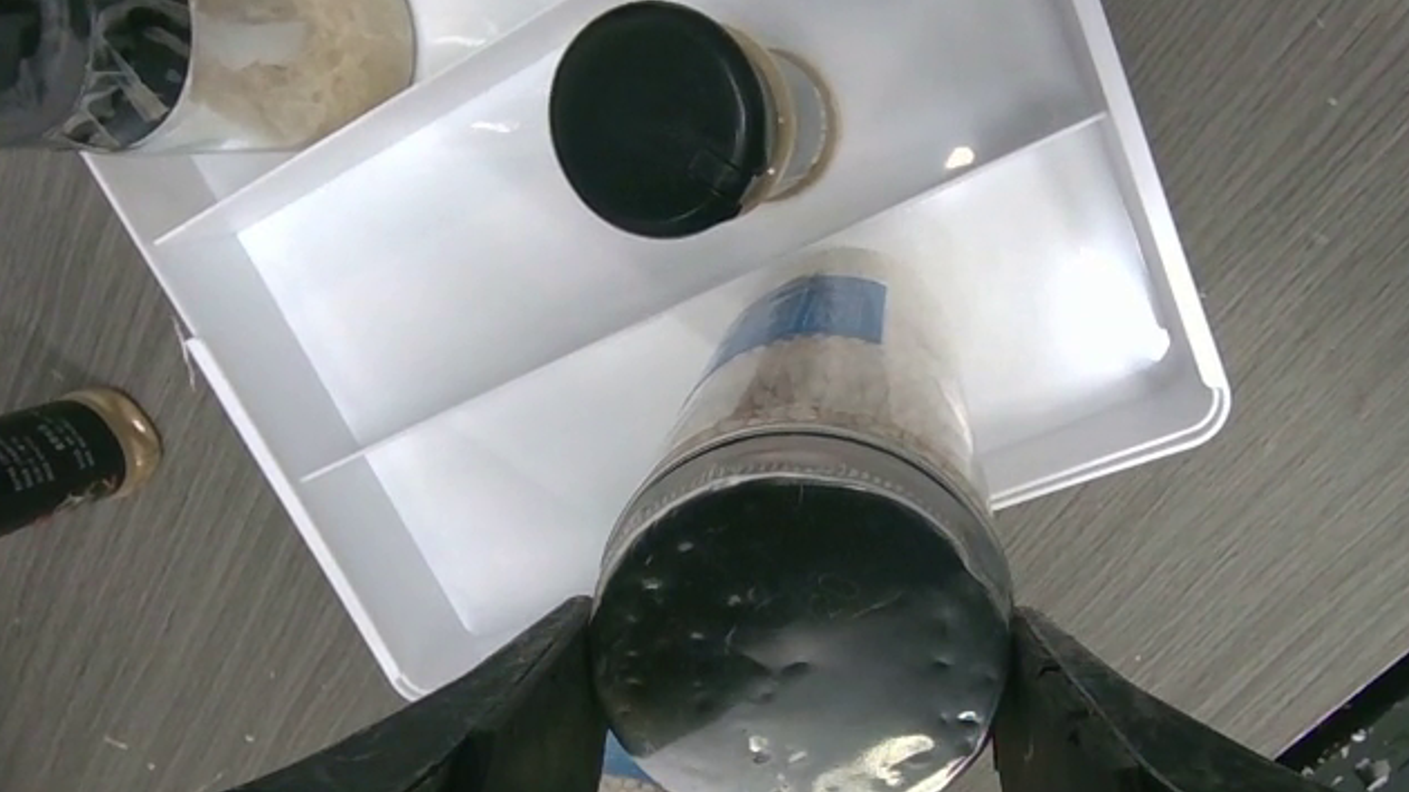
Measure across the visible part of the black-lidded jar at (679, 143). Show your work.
True span ≈ 4.0 cm
Opposite edges: (638, 234), (732, 28)
Apparent span = √((732 - 638)² + (234 - 28)²) = 226 px
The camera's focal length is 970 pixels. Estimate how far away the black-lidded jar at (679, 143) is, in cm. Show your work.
Depth = focal length × true span / apparent span = 970 × 4.0 / 226 = 17.2 cm
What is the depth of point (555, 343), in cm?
30.6
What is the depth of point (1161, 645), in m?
0.309
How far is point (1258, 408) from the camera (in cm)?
27.8
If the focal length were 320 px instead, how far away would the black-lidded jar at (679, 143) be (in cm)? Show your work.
Depth = focal length × true span / apparent span = 320 × 4.0 / 226 = 5.7 cm
